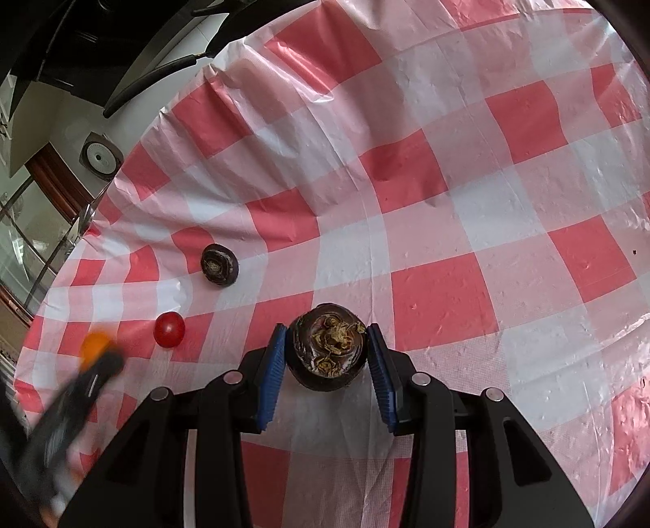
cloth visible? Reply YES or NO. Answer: YES
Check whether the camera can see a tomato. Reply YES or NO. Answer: YES
